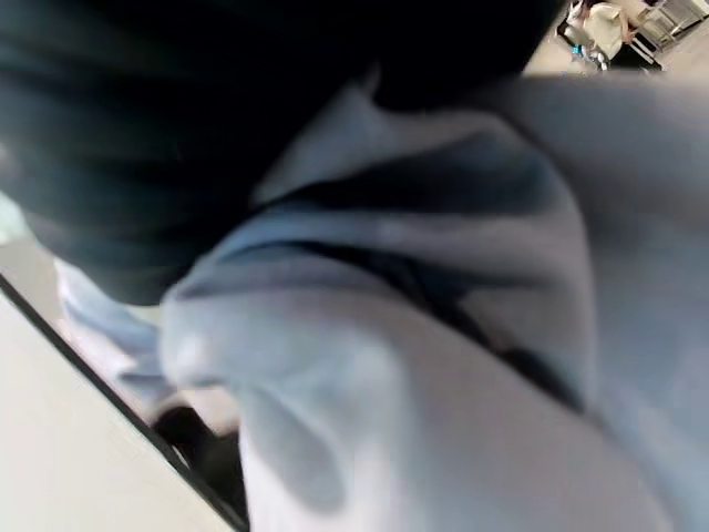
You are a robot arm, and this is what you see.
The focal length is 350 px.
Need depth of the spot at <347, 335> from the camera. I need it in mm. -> Its depth is about 72 millimeters.
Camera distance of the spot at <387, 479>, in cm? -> It's 6.7 centimeters away.
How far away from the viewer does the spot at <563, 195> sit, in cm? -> Its depth is about 8.6 centimeters.
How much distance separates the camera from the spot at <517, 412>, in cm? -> I'd estimate 7.2 centimeters.
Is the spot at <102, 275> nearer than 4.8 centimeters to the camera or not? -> nope
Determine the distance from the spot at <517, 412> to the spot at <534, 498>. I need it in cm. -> I'd say 1.5 centimeters.
